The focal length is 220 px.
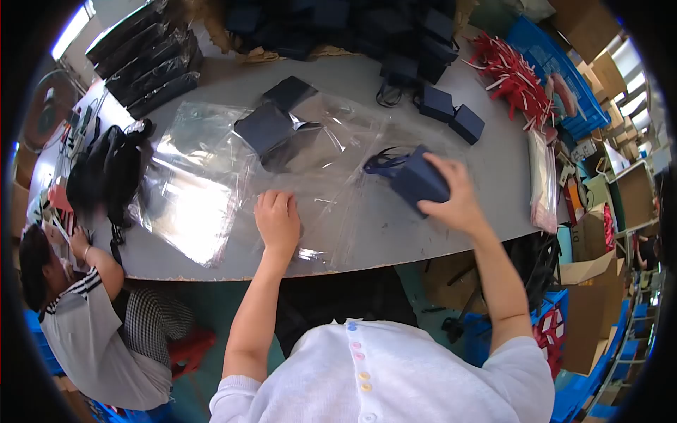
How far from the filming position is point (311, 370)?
0.207 meters

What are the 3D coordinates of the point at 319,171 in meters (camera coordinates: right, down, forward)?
(-0.058, -0.089, 0.437)

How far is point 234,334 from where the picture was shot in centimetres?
29.2

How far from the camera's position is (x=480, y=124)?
0.511 metres

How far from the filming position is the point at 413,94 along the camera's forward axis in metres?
0.536

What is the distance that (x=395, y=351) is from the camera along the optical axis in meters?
0.226

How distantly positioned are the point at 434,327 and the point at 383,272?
86.6cm

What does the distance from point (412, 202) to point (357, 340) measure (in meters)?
0.243

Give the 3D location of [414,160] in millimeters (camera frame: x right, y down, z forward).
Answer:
(110, -91, 339)

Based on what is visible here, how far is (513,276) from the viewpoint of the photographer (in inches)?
10.94

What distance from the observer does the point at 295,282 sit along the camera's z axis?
0.541m

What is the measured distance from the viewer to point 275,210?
33.4 centimetres

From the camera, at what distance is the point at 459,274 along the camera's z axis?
27.82 inches

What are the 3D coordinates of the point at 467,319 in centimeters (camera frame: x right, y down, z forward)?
(71.1, 61.2, 104.7)

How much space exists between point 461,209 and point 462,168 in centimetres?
9.1

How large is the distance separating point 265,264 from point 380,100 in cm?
47.5
